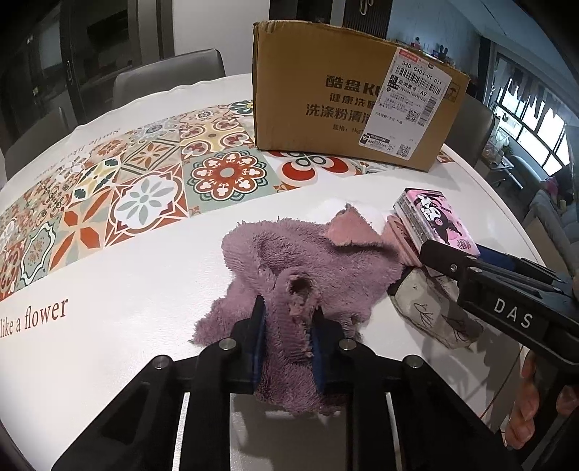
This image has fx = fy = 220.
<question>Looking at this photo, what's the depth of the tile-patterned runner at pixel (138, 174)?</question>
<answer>Around 8.3 in.</answer>
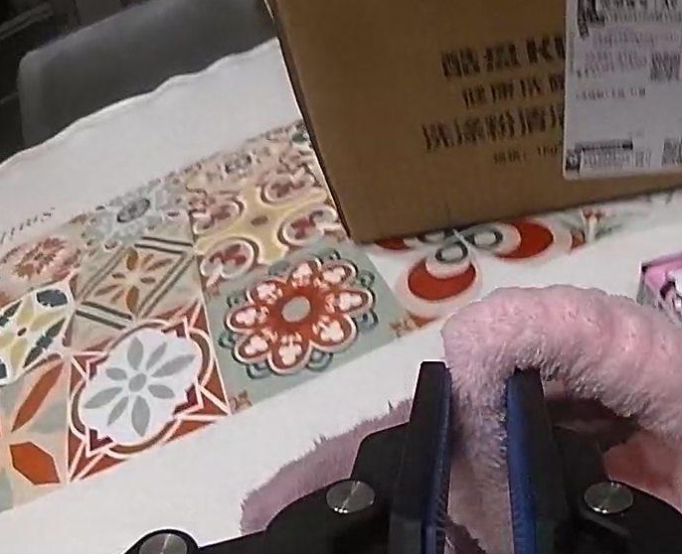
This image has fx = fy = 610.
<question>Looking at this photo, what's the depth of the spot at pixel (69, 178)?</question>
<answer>Around 22.4 in.</answer>
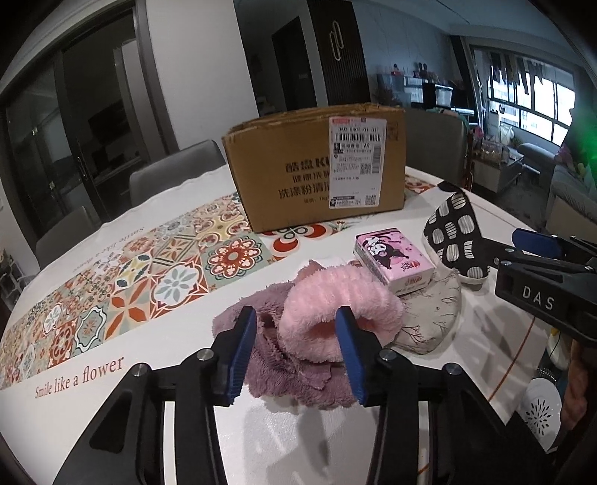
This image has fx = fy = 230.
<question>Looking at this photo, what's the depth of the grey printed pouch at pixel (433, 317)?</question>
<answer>Around 6.1 in.</answer>
